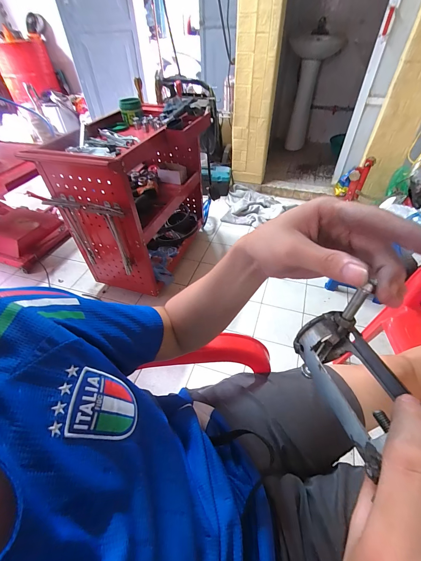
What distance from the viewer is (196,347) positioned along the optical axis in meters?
0.42

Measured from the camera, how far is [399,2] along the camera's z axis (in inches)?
42.41

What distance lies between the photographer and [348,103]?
6.792 feet

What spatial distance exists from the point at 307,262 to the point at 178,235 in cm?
133.2

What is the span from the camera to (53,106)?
2167 mm

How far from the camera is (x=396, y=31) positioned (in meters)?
1.16

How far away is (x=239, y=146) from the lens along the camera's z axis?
176.1cm

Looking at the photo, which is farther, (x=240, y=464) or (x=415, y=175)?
(x=415, y=175)

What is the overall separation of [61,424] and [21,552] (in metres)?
0.07

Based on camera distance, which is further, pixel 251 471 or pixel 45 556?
pixel 251 471

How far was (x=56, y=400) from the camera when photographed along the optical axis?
21.7cm

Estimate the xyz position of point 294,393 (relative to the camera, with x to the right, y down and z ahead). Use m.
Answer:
(0.155, 0.208, 0.472)

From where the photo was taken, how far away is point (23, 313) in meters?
0.23

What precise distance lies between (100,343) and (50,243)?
1413 mm

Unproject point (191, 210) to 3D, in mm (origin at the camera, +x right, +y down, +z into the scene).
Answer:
(-116, -423, 1551)

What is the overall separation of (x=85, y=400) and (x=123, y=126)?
119.4cm

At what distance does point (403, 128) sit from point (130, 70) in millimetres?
2135

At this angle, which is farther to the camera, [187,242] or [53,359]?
[187,242]

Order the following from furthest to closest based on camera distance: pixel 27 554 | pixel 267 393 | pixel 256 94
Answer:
pixel 256 94 > pixel 267 393 > pixel 27 554

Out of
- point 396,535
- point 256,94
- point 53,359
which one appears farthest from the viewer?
point 256,94

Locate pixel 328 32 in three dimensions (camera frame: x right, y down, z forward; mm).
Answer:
(774, -1630, 1689)

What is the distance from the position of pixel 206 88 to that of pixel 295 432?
179.0cm

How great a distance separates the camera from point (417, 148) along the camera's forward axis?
1.31 m
